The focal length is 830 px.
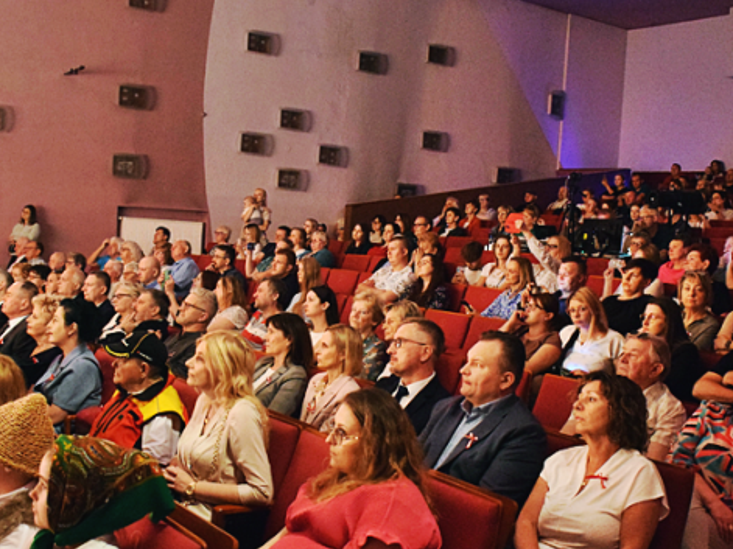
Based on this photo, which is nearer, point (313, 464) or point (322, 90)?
point (313, 464)

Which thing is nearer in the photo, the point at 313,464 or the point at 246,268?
the point at 313,464

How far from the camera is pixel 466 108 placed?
424 inches

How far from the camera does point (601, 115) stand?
12.4 metres

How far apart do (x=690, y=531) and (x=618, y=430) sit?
38 cm

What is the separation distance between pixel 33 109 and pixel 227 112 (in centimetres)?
198

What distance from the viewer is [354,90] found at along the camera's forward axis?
987 cm

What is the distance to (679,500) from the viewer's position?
1921 millimetres

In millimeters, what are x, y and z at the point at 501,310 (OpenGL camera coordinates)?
(737, -197, -4515)

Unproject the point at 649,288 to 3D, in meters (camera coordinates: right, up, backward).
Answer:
(1.48, -0.08, -4.34)

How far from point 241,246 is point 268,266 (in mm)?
1151

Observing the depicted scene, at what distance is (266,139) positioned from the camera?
9.36m

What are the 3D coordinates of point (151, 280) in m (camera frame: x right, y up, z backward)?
(-1.73, -0.05, -6.71)

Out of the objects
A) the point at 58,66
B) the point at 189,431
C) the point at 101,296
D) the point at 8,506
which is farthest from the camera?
the point at 58,66

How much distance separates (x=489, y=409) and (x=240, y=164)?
739 centimetres

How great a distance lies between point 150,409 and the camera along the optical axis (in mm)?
2568

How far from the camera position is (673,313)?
125 inches

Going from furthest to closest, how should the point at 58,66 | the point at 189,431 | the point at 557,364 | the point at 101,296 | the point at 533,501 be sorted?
1. the point at 58,66
2. the point at 101,296
3. the point at 557,364
4. the point at 189,431
5. the point at 533,501

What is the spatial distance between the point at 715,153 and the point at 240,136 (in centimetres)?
668

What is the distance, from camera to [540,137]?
455 inches

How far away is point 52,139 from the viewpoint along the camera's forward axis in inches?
326

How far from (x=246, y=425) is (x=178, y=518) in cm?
62

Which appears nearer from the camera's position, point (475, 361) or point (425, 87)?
point (475, 361)
